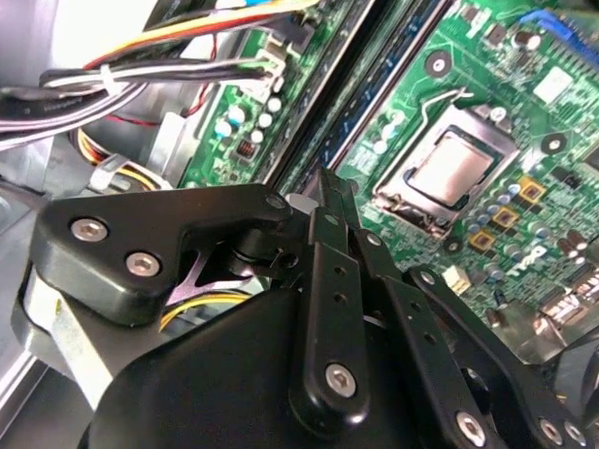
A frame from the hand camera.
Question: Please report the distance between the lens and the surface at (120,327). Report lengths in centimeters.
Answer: 7.3 centimeters

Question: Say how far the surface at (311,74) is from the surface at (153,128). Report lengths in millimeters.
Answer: 93 millimeters

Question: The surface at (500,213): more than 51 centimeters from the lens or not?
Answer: no

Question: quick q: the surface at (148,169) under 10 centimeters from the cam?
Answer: no

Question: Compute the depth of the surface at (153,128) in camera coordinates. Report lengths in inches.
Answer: 8.2 inches

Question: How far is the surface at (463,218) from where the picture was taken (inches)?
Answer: 8.4 inches

